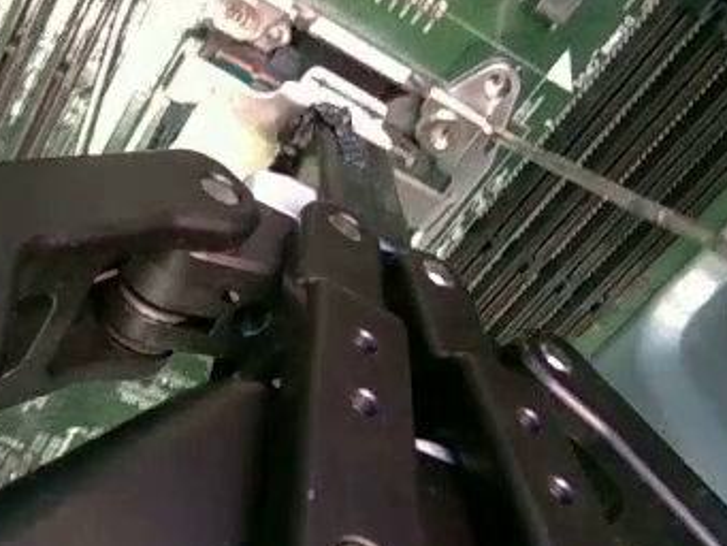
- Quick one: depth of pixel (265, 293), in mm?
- Approximately 117 mm
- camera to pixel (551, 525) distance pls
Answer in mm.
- Approximately 84 mm
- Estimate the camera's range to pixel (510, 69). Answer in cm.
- Approximately 16.8 cm
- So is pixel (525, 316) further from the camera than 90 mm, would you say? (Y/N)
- Y
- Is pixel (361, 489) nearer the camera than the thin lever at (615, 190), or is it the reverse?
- Pixel (361, 489)
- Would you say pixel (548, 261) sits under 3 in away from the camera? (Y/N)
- N
